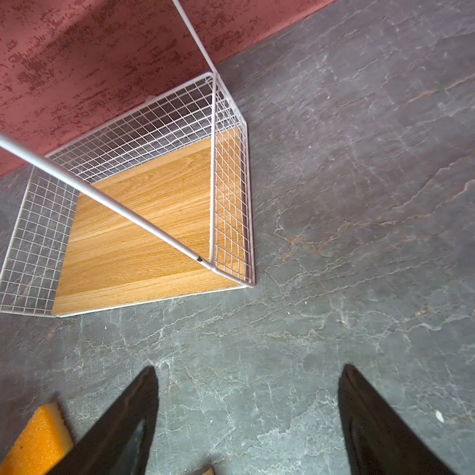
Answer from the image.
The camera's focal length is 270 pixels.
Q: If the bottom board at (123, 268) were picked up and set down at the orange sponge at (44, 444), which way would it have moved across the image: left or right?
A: Left.
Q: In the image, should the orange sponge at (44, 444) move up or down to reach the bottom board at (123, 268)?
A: Up.
